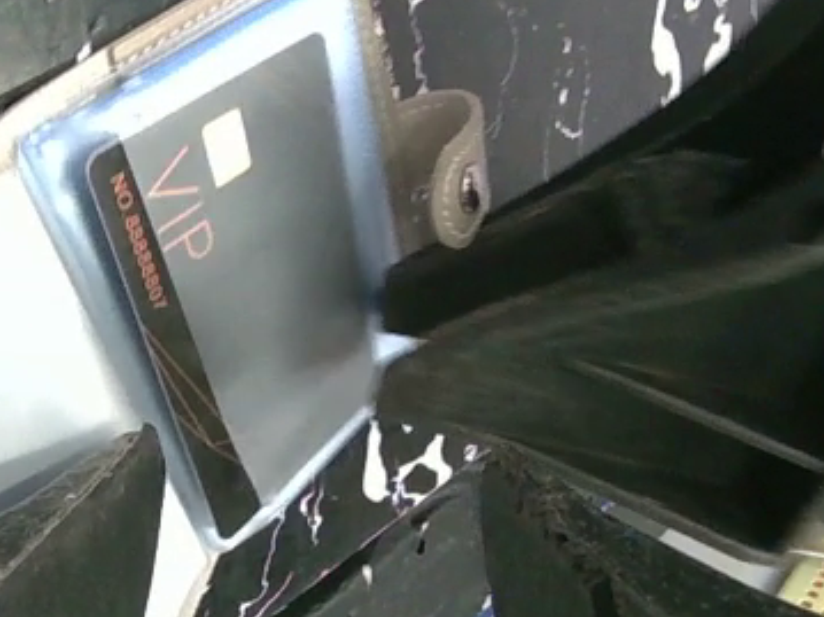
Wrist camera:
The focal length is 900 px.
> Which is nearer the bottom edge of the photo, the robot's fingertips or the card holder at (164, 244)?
The robot's fingertips are nearer the bottom of the photo than the card holder at (164, 244).
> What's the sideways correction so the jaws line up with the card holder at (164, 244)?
Close to 2.5 cm to the left.
